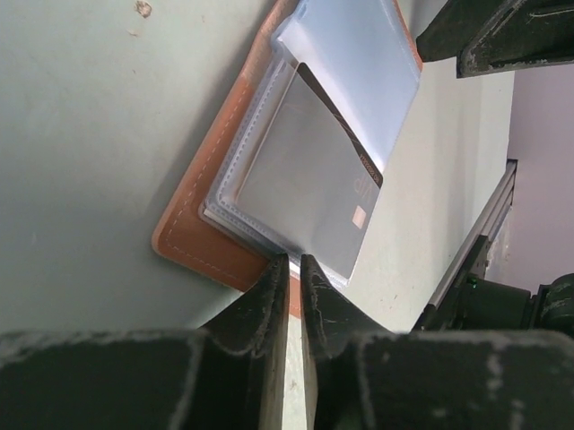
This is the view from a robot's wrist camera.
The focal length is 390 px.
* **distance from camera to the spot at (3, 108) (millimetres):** 77
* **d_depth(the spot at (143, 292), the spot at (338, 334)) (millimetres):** 36
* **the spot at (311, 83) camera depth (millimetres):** 138
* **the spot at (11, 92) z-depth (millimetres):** 78
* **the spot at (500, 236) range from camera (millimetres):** 572
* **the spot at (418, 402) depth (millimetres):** 30
